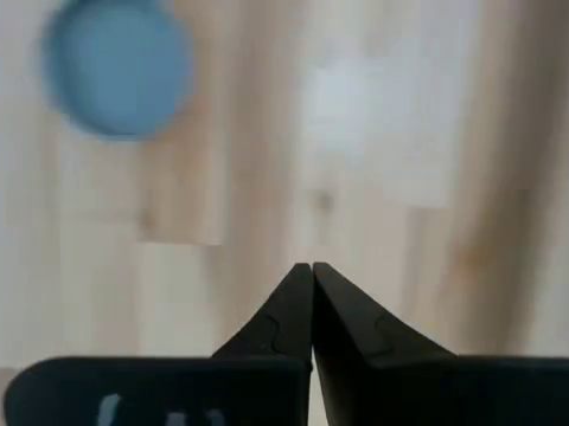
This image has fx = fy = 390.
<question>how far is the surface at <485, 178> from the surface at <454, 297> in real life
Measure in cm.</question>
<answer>7.3 centimetres</answer>
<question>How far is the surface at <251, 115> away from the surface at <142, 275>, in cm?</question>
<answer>10.6 centimetres</answer>
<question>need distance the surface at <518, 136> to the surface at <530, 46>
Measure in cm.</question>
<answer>4.8 centimetres</answer>
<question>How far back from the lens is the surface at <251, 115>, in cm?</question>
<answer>20.1 centimetres</answer>
